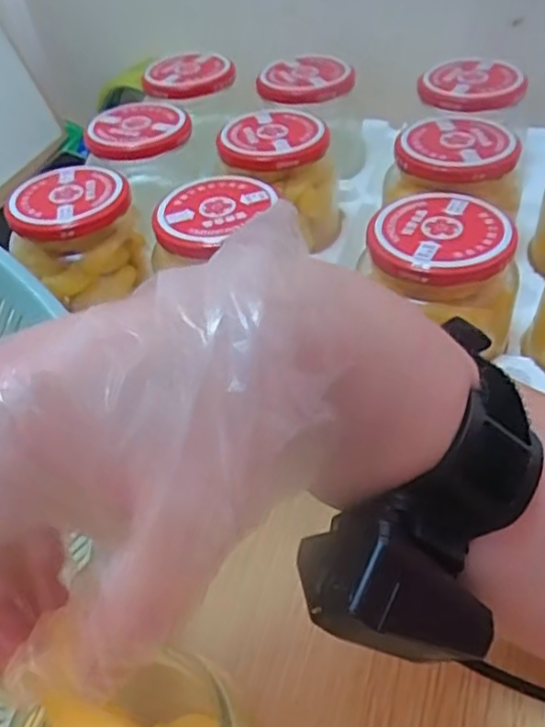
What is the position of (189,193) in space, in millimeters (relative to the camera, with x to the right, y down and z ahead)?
(-47, -96, 386)

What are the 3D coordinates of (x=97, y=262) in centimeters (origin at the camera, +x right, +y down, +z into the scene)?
(-9.9, -5.7, 38.7)

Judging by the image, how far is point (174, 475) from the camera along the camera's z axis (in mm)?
153

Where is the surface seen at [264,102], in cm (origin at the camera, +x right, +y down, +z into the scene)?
(-0.6, -19.1, 50.7)

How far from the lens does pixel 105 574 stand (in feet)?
0.516

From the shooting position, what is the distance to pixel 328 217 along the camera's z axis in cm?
45.7

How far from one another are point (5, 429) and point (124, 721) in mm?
92

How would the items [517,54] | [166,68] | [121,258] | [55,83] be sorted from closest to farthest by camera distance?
1. [121,258]
2. [166,68]
3. [517,54]
4. [55,83]

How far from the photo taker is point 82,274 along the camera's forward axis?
39.0cm

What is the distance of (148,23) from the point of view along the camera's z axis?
0.731 metres

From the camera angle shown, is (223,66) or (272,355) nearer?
(272,355)

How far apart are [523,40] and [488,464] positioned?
0.496 metres

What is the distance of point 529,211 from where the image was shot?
47.7cm

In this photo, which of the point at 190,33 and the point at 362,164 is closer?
the point at 362,164

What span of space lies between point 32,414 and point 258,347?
0.054 meters

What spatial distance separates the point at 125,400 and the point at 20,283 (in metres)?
0.219

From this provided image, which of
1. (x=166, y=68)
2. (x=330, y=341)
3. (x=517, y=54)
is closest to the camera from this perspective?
(x=330, y=341)

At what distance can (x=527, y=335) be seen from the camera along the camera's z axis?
14.92 inches

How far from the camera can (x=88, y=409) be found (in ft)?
0.475

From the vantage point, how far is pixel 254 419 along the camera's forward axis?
159 mm

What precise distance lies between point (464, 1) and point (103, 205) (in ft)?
0.955

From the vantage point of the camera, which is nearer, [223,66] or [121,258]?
[121,258]

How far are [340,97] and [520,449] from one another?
35.8 centimetres
